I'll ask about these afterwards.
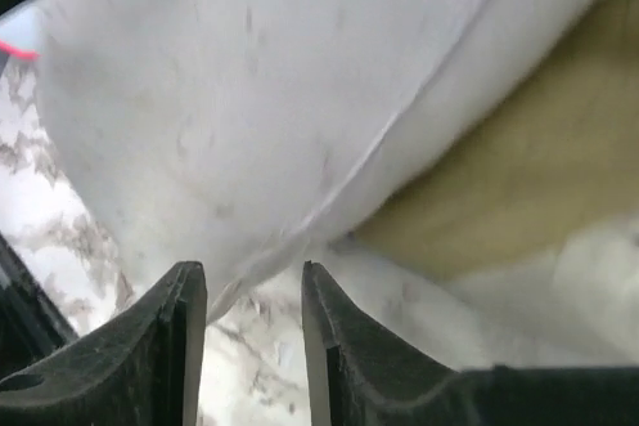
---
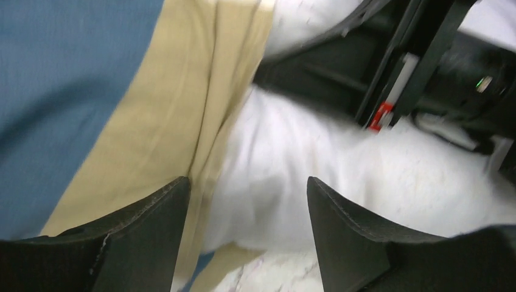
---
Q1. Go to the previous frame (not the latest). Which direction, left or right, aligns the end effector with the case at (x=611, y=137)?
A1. right

